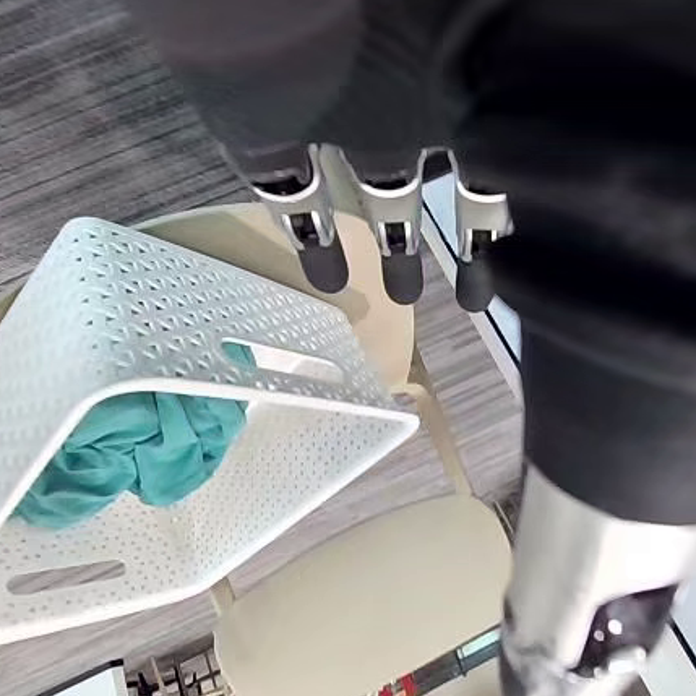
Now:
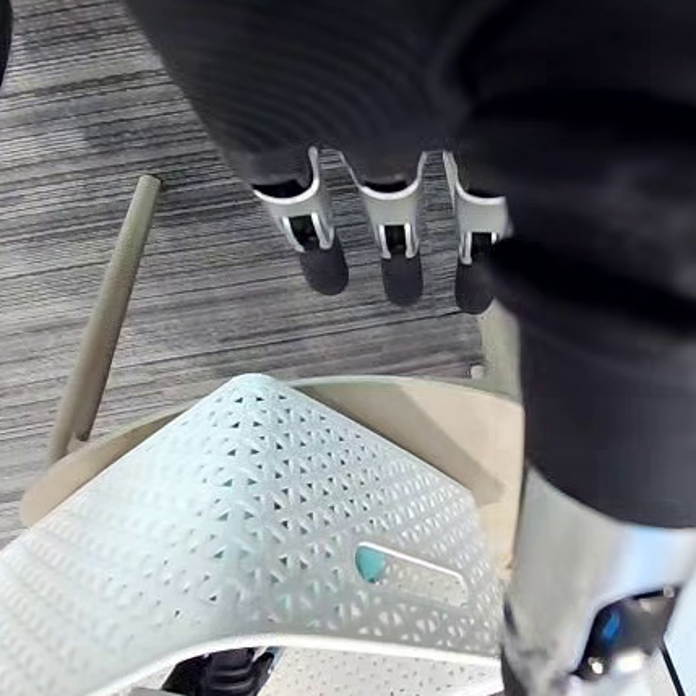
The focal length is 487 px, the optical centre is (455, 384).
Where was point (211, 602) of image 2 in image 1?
[98, 373]
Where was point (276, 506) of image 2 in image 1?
[134, 312]
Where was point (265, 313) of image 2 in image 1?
[111, 200]
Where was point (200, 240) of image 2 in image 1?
[7, 129]
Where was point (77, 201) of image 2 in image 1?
out of view
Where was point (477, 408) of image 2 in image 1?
hidden
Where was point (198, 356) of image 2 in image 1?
hidden
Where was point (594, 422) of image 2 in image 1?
on the gripper
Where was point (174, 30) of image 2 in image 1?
on the gripper
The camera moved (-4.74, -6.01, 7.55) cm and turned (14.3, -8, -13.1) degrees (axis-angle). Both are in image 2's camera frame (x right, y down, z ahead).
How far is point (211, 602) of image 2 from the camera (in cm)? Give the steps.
In image 1: (98, 373)
Lens distortion: small
With the camera's turn undone = (98, 373) rotated by (-14.3, 8, 13.1) degrees = (189, 423)
Disparity in y = 423 − 602 = -179 px
Pixels from centre = 423 − 384 = 39 px
Depth = (focal length × move down − pixels from centre × move ahead) / disparity = (487 × (-6.01) − 39 × 7.55) / (-179) = (-2926.87 − 294.45) / (-179) = -3221.32 / (-179) = 18.0 cm
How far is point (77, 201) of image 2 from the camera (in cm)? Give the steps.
In image 1: out of view, so can't triangulate
Estimated depth ≈ 56.6 cm
